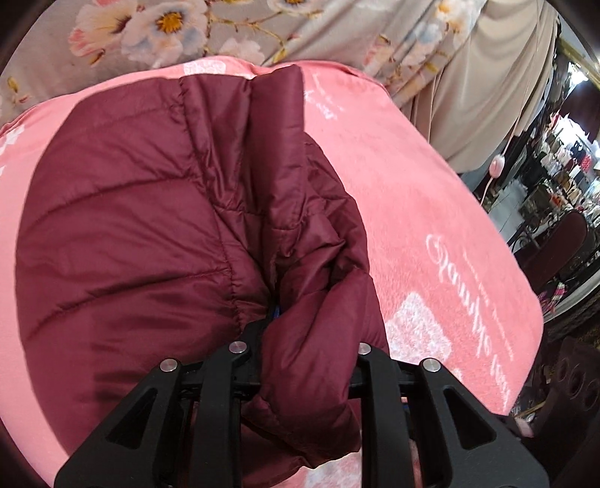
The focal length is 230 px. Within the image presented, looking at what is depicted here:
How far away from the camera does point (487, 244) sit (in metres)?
0.344

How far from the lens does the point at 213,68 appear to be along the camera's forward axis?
41.0 centimetres

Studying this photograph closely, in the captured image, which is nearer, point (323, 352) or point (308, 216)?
point (323, 352)

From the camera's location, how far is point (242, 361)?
0.071 meters

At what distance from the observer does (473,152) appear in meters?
0.704

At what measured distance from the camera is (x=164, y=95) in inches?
5.66

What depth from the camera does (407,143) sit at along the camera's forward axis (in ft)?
1.536

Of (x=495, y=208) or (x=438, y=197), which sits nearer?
(x=438, y=197)

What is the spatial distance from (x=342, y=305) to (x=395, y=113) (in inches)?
25.55

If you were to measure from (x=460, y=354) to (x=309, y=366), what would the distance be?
0.243m

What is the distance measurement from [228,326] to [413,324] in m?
0.180

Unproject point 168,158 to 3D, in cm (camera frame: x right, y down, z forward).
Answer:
(-10.4, -6.7, 15.2)

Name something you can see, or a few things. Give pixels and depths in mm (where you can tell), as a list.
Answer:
- maroon quilted puffer jacket (150, 225): 137 mm
- grey floral sheet (225, 30)
- pink blanket (430, 210): 329 mm
- dark chair (555, 240)
- beige curtain (486, 94)

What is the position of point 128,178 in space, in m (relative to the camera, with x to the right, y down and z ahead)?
(-0.135, -0.051, 0.140)

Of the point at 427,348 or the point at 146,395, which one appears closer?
the point at 146,395

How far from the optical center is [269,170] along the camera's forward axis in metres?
0.134

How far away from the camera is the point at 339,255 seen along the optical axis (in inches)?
4.89

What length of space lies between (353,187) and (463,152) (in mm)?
791
